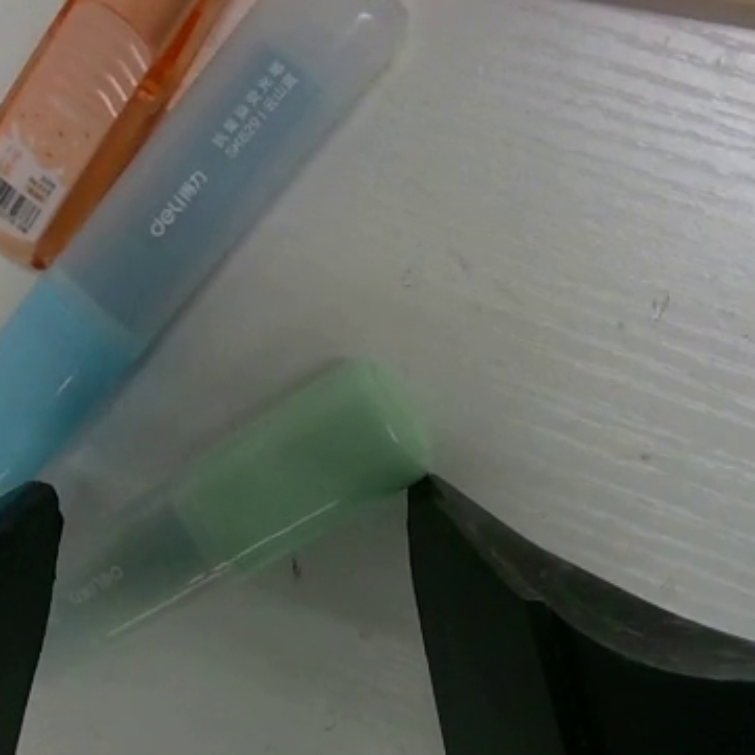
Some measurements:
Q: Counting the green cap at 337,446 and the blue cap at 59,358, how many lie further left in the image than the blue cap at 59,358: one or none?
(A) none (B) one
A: (A) none
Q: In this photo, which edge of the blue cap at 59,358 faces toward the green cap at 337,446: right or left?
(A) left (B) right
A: (B) right
